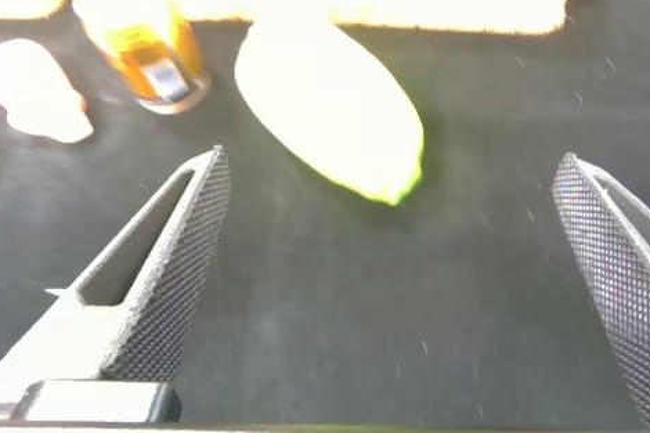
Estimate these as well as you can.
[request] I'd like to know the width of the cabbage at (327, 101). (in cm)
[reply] 8.8 cm
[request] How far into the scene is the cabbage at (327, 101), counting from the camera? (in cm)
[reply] 30.1 cm
